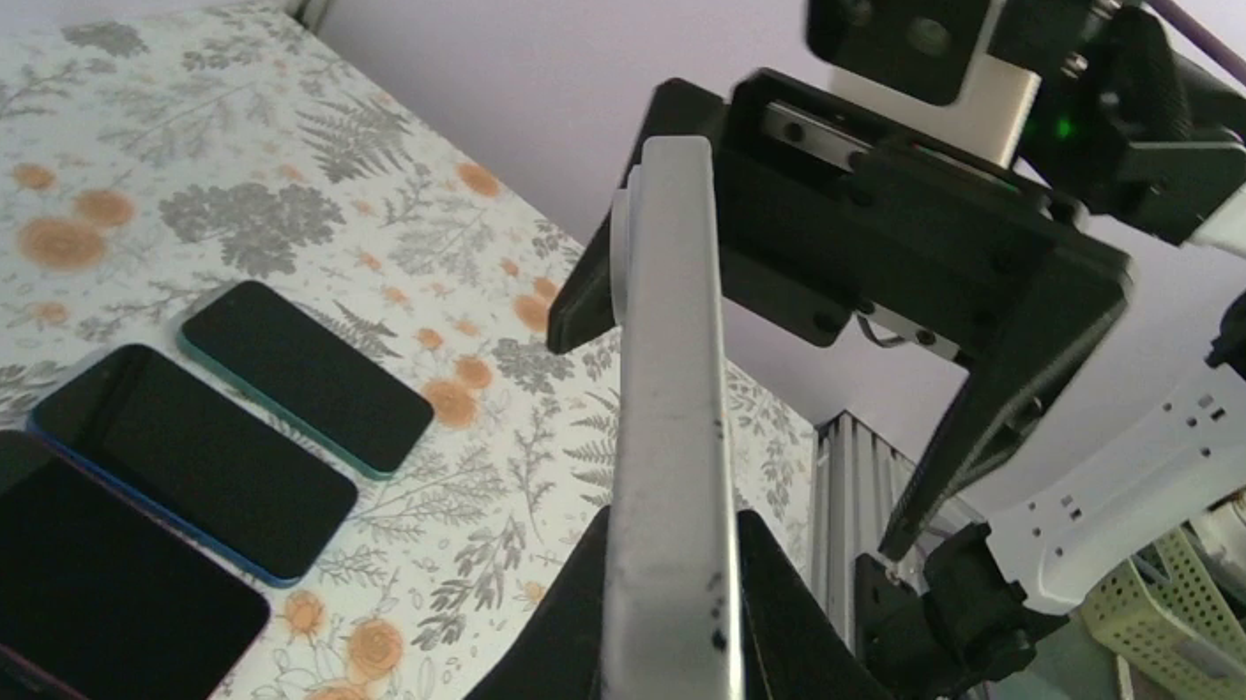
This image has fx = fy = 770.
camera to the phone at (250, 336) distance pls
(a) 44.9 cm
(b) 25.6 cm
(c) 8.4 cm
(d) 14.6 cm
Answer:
a
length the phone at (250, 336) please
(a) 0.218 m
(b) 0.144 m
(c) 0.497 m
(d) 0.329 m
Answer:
b
